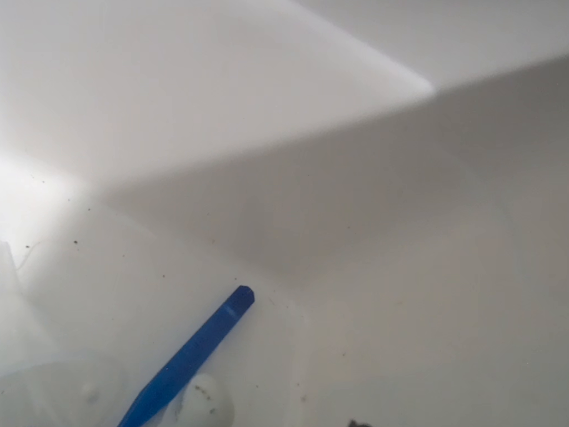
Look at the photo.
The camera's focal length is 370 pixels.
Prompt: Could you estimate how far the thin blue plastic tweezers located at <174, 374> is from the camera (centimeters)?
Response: About 15.3 cm

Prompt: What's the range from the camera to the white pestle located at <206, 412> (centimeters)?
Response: About 15.4 cm

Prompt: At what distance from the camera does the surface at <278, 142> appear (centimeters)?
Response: About 15.3 cm

